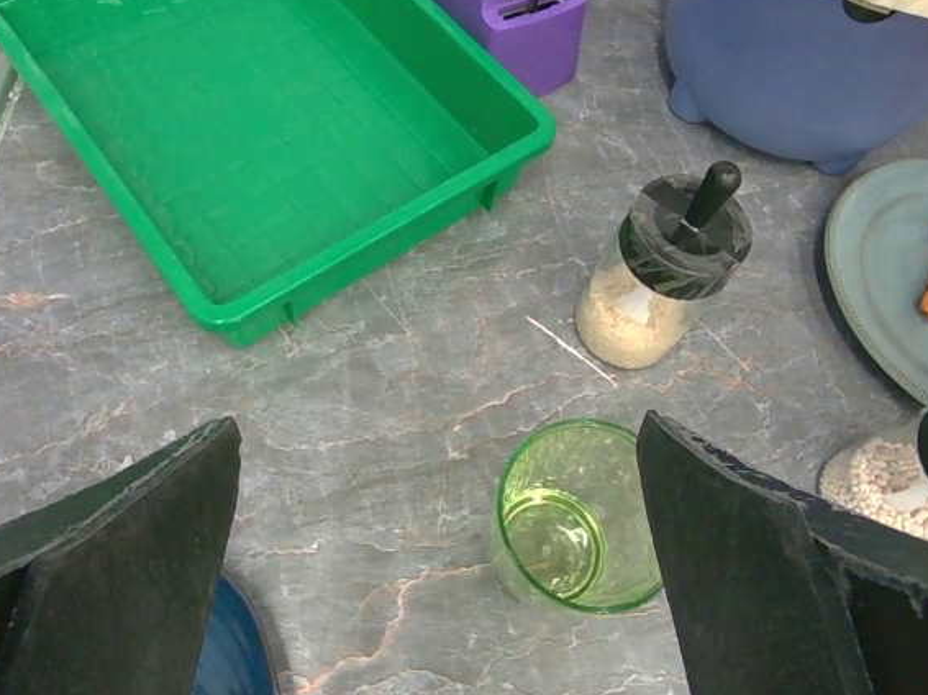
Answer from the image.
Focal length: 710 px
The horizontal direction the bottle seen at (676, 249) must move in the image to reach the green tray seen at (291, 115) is left.
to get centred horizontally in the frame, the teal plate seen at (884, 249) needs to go left.
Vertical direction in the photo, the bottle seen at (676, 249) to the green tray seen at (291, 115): up.
